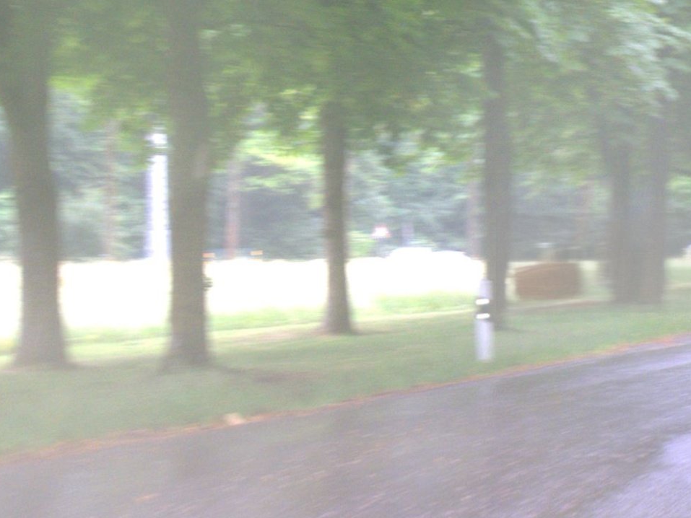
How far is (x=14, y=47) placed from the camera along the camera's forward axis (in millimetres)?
32591

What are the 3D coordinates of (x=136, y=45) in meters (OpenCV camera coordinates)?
(-2.85, -2.88, 33.54)

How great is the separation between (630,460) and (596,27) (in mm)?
18487

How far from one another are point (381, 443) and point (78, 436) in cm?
207

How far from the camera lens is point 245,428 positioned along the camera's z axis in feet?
60.9

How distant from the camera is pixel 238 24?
30.8 metres

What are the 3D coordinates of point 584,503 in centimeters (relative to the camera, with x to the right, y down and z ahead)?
(125, 127, 1294)

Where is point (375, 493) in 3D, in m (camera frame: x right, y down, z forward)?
(0.16, 1.26, 13.35)

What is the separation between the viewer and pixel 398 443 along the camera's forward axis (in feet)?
54.0

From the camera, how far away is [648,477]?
14495 mm

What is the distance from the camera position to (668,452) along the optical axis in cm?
1539

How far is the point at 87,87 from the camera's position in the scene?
125 ft

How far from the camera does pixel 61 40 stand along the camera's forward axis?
3254cm

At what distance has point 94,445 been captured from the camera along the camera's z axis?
16799mm
